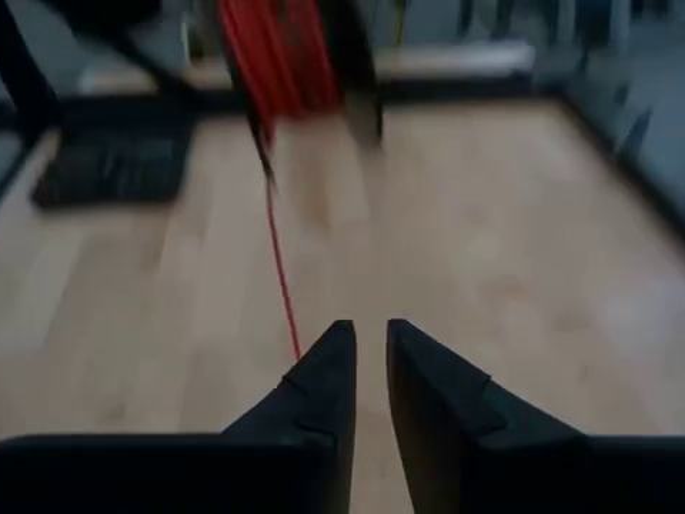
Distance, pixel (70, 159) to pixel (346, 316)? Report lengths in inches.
15.5 in
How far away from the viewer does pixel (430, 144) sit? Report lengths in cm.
60.8 cm
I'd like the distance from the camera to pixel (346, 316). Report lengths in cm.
41.1 cm
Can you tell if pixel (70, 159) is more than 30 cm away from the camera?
Yes
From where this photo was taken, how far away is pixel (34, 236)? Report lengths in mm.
479 mm
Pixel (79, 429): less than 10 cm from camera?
No
